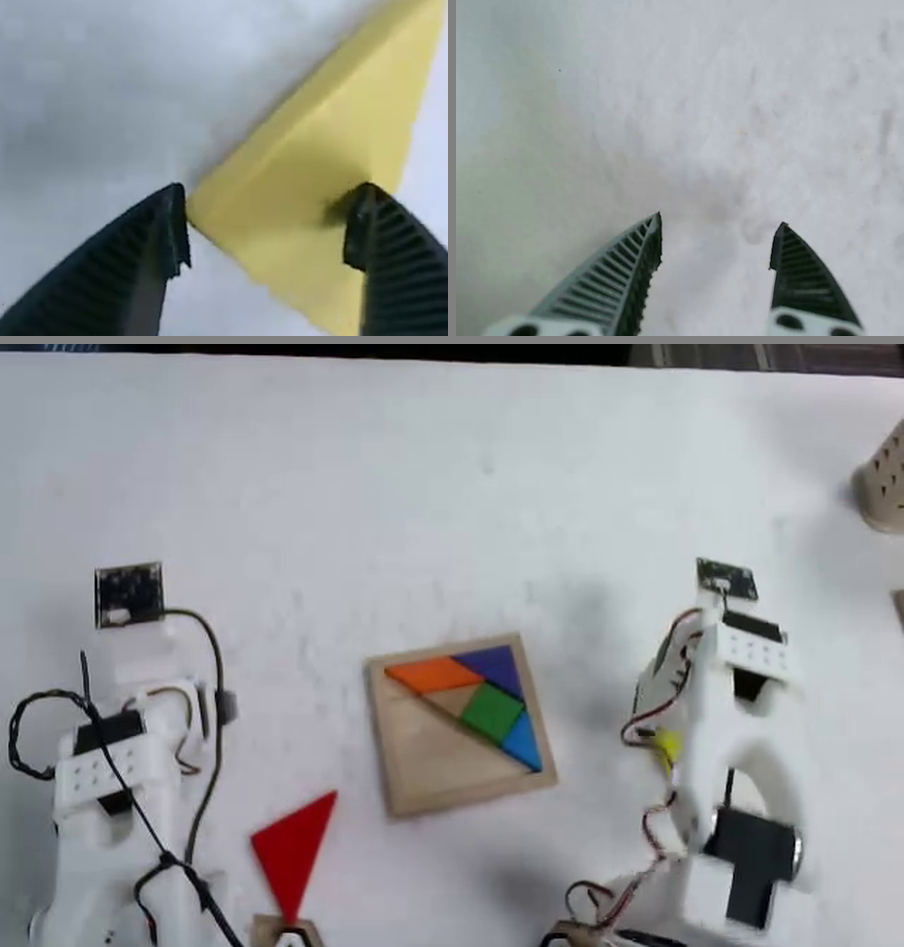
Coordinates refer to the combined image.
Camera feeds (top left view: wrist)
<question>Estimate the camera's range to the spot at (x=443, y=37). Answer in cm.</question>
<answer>12.5 centimeters</answer>
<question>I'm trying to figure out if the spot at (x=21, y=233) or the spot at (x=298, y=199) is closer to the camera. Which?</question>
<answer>The spot at (x=298, y=199)</answer>
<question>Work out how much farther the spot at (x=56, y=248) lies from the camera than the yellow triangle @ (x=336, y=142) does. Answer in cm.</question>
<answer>3.4 centimeters</answer>
